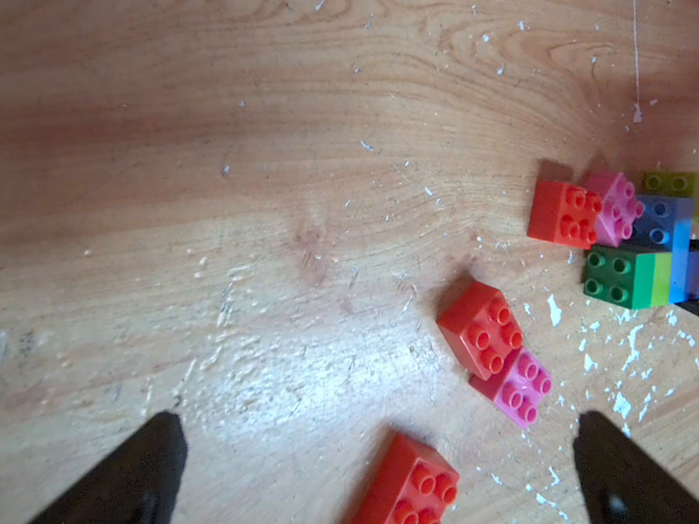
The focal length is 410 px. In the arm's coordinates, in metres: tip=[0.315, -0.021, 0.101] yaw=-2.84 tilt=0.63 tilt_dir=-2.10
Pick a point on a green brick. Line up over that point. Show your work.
Green brick: at (625, 276)
Where the gripper would land: (279, 323)
Gap right in the image ≈ 0.200 m
Gap up in the image ≈ 0.001 m
Image right, in the arm's axes = (cos(yaw), sin(yaw)) = (cos(-2.84), sin(-2.84)) = (-0.955, -0.297)
Image up, in the arm's axes = (-sin(yaw), cos(yaw)) = (0.297, -0.955)
Move = gap right · image right + gap up · image up = 0.200 · (-0.955, -0.297) + 0.001 · (0.297, -0.955) = (-0.191, -0.060) m
New position = tip + move = (0.315, -0.021) + (-0.191, -0.060) = (0.124, -0.081) m
Length of the move = √((-0.191)² + (-0.060)²) = 0.200 m
Lined up to begin with (within 0.02 m)? 0.200 ≥ 0.02, so no
